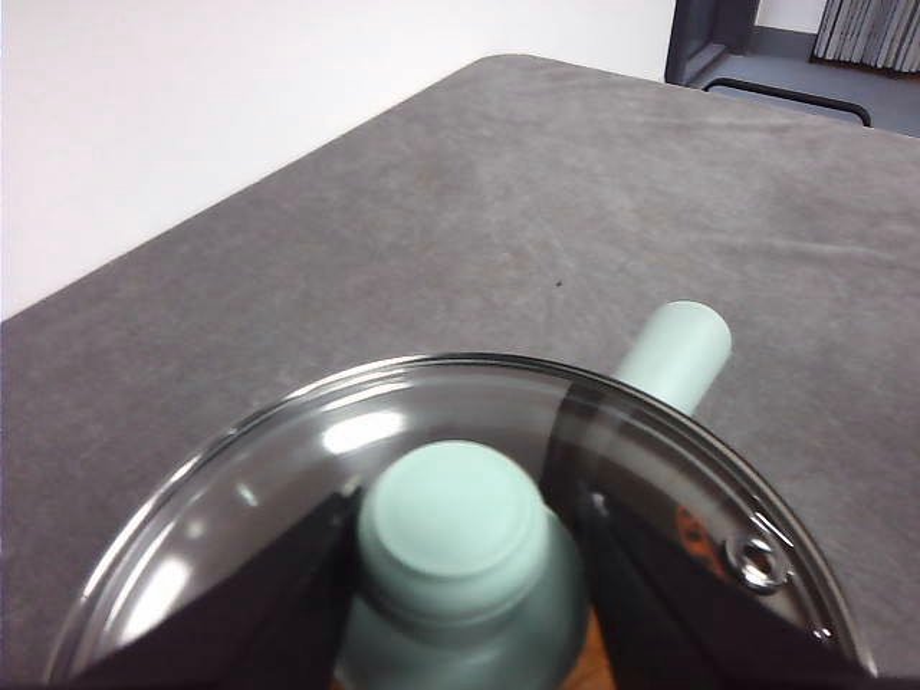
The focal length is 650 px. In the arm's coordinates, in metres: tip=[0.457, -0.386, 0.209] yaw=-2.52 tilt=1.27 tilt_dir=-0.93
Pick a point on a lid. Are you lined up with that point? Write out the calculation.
Lid: pixel (557, 417)
Where the gripper would land if lowered vertically: (476, 502)
Error right in the picture ~ 0.021 m
Error up in the picture ~ 0.054 m
Picture right, in the arm's axes = (cos(yaw), sin(yaw)) = (cos(-2.52), sin(-2.52)) = (-0.813, -0.582)
Picture up, in the arm's axes = (-sin(yaw), cos(yaw)) = (0.582, -0.813)
Move = error right * picture right + error up * picture up = 0.021 * (-0.813, -0.582) + 0.054 * (0.582, -0.813) = (0.014, -0.056) m
Target = tip + move = (0.457, -0.386) + (0.014, -0.056) = (0.471, -0.442) m
Length of the move = sqrt(0.014**2 + (-0.056)**2) = 0.058 m
Lined up (within 0.02 m)? 0.058 >= 0.02, so no
